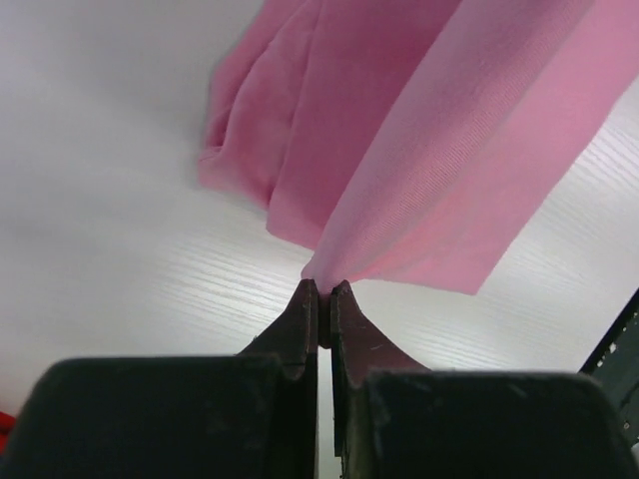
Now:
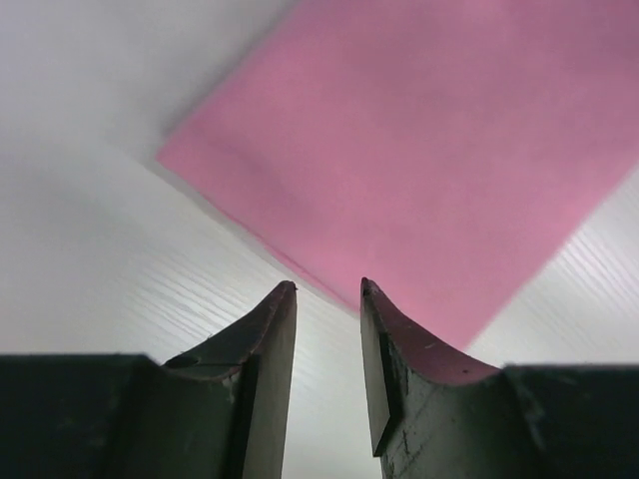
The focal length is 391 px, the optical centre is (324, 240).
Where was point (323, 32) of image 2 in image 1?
out of view
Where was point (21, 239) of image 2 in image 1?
[5, 253]
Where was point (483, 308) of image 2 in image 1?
[471, 222]
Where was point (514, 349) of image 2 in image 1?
[512, 255]
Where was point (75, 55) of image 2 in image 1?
out of view
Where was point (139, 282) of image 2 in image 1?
[127, 269]
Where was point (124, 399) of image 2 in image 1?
on the gripper
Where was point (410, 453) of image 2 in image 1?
on the gripper
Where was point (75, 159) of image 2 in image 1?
[29, 165]
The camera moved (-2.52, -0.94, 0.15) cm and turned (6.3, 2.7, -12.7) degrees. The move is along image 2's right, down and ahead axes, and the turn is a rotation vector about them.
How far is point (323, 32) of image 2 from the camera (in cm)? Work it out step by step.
Match in image 1: out of view, so can't triangulate
Depth ≈ 19.6 cm
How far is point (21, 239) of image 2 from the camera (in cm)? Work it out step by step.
Match in image 1: (5, 253)
Lens distortion: small
Corrected for the turn = (5, 253) rotated by (-6.3, -2.7, 12.7) degrees = (-26, 222)
Disparity in x = -26 - 21 = -47 px
Pixels from centre = -26 - 324 = -350 px
Depth = (focal length · move right - pixels from centre · move ahead) / disparity = (391 · (-2.52) - (-350) · 0.15) / (-47) = (-985.32 - (-52.5)) / (-47) = -932.82 / (-47) = 19.8 cm
